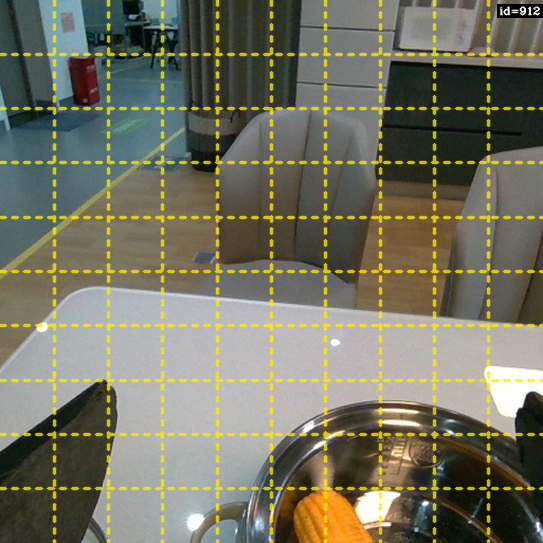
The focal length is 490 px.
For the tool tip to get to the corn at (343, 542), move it 43mm right, 251mm down and 134mm forward.
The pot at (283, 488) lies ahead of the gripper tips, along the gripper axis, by 153mm.
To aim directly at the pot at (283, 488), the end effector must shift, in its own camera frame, down.
